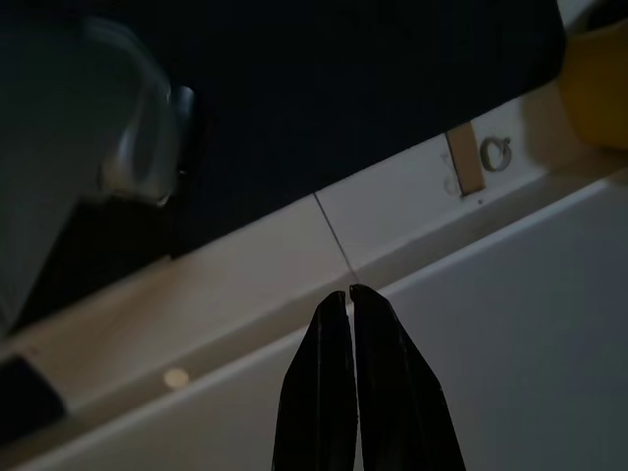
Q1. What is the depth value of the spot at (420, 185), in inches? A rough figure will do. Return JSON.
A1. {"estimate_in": 25}

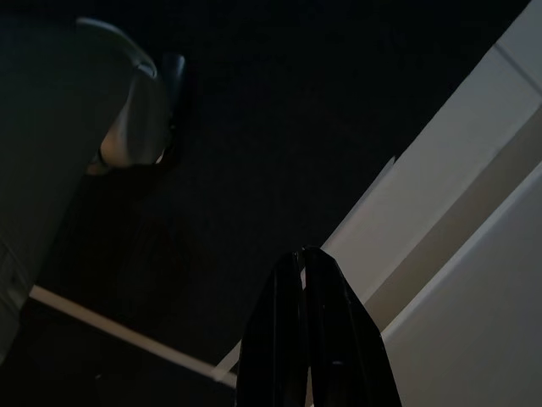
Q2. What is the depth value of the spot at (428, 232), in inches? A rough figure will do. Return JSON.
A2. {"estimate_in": 25}

